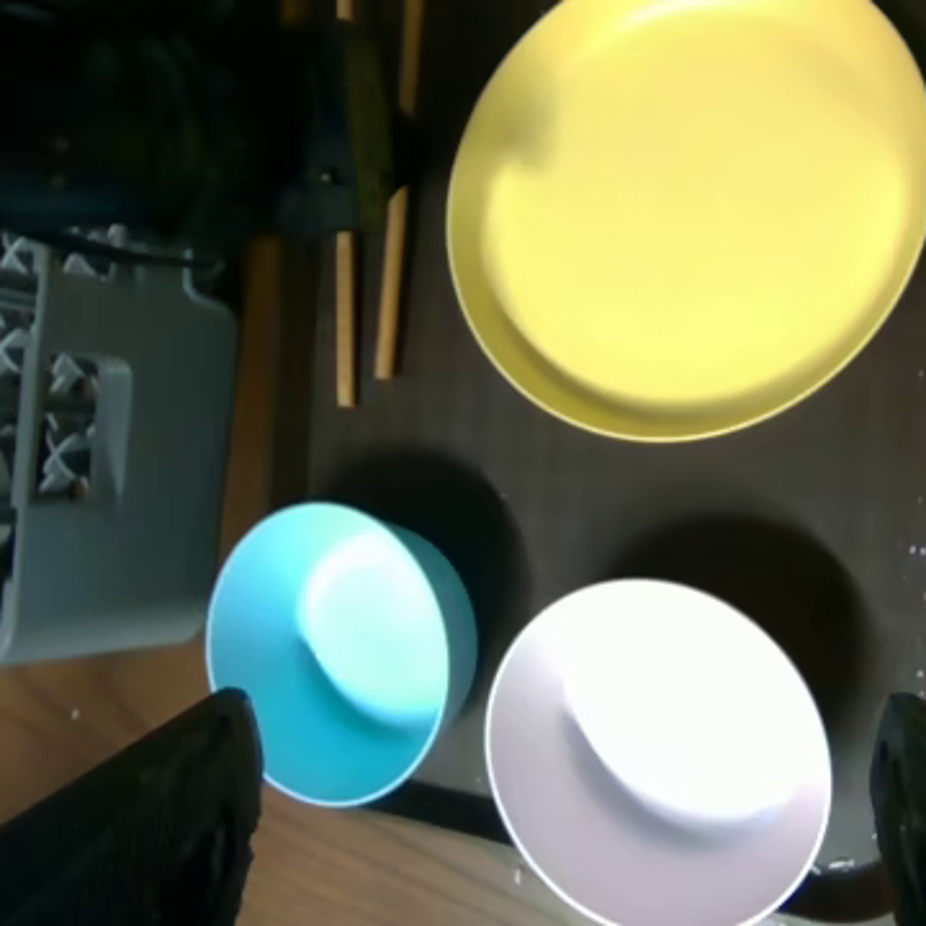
Does moving the yellow plate @ [693, 189] to the image centre require decreasing its x-coordinate? Answer in JSON. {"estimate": "yes"}
Would someone who claims the yellow plate @ [693, 189] lies right of the image centre be mistaken? Answer in JSON. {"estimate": "no"}
